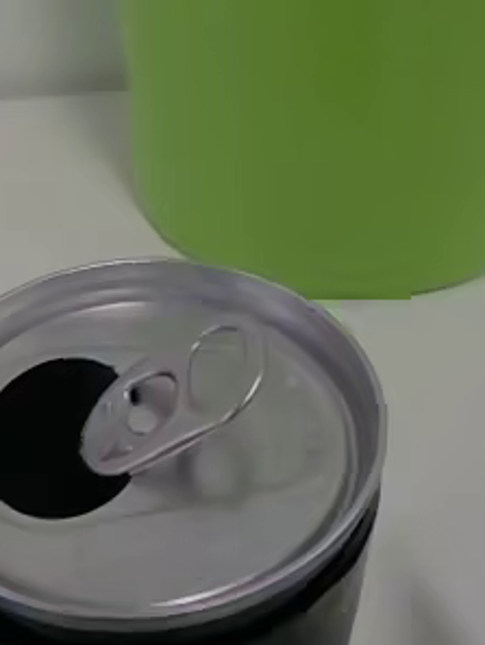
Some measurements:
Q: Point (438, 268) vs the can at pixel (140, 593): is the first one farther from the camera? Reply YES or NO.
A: YES
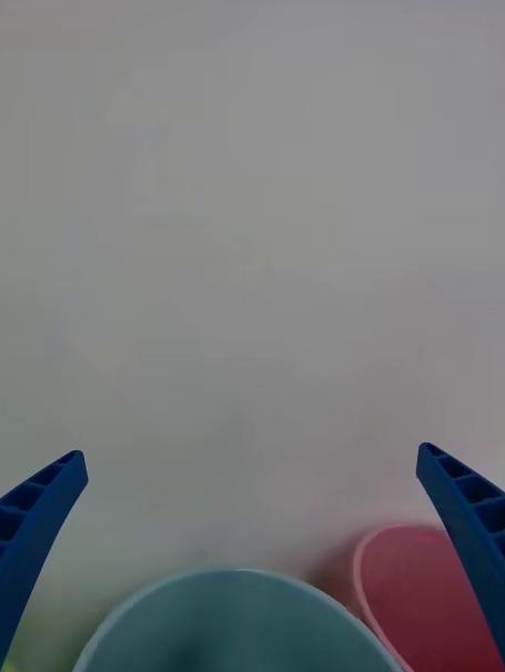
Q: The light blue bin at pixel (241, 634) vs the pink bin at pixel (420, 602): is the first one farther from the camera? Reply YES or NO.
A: NO
